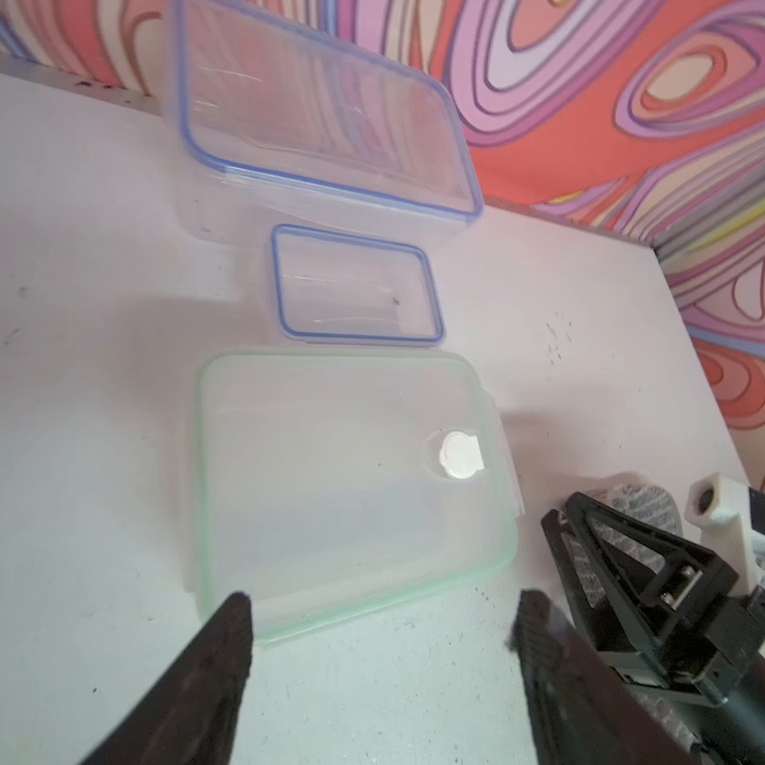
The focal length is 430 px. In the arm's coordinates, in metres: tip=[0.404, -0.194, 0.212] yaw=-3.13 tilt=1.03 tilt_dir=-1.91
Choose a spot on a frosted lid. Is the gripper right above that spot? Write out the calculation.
Frosted lid: at (417, 484)
Where the gripper would land: (221, 612)
Gap right in the picture: about 0.093 m
Gap up in the picture: about 0.065 m
Picture right, in the arm's axes = (cos(yaw), sin(yaw)) = (cos(-3.13), sin(-3.13)) = (-1.000, -0.012)
Picture up, in the arm's axes = (-sin(yaw), cos(yaw)) = (0.012, -1.000)
Move = gap right * picture right + gap up * picture up = 0.093 * (-1.000, -0.012) + 0.065 * (0.012, -1.000) = (-0.092, -0.066) m
New position = tip + move = (0.404, -0.194) + (-0.092, -0.066) = (0.312, -0.260) m
Distance to move = sqrt((-0.092)^2 + (-0.066)^2) = 0.113 m
Lined up (within 0.02 m)? 0.113 >= 0.02, so no
